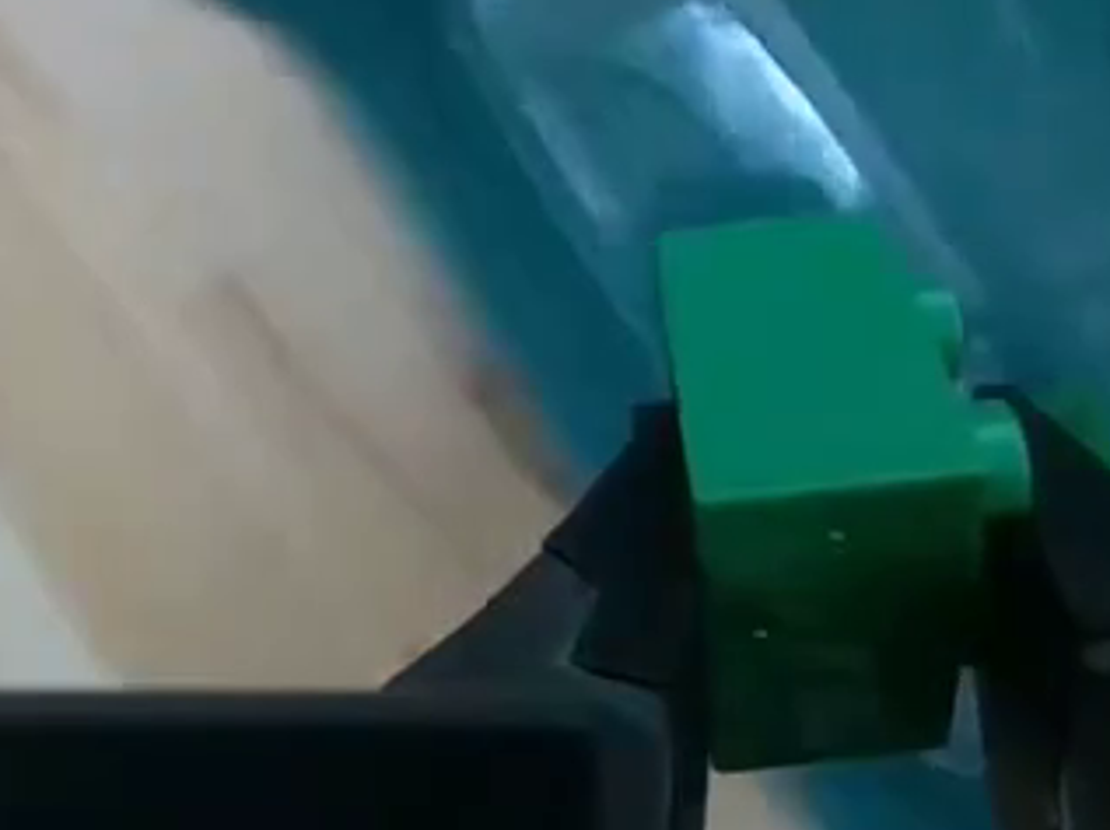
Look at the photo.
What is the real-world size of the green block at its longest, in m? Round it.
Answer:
I'd put the green block at 0.04 m.
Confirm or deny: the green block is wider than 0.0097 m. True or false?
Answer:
true
